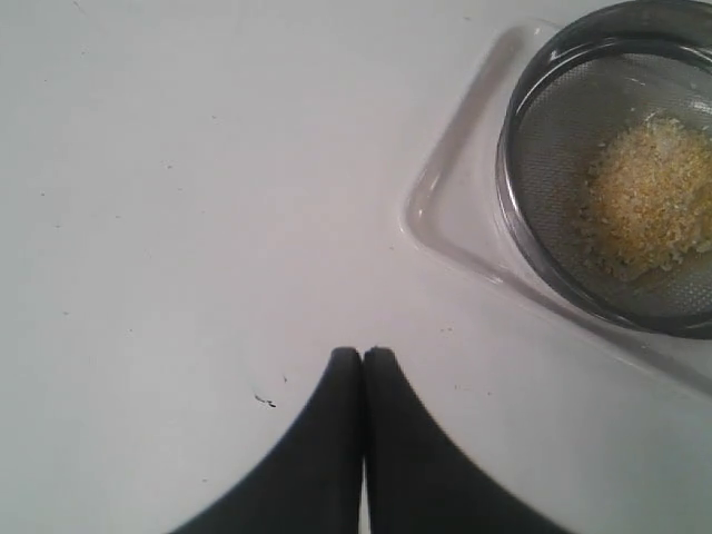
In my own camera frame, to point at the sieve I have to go up.
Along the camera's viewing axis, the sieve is 15.0 inches out.
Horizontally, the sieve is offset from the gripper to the right.
